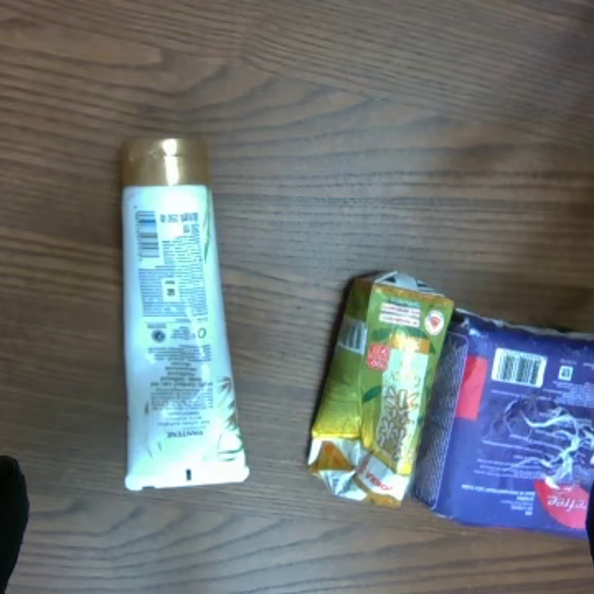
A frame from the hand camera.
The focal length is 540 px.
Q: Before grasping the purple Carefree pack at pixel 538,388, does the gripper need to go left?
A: No
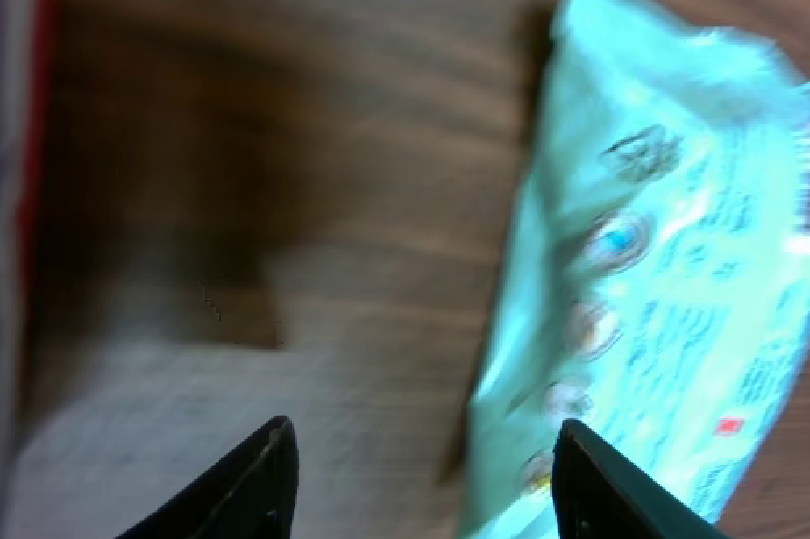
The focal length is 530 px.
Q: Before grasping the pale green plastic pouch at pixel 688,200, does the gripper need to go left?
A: No
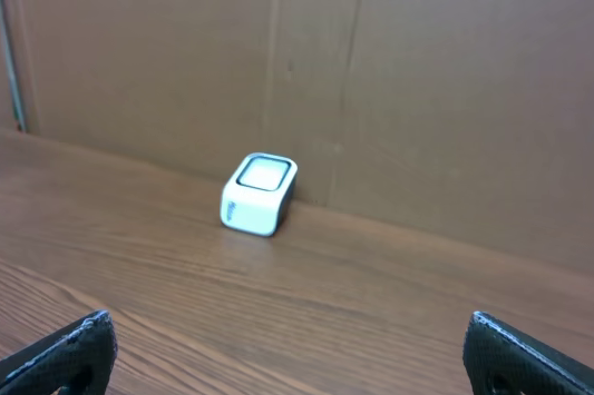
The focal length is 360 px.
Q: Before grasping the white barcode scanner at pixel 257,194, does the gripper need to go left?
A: Yes
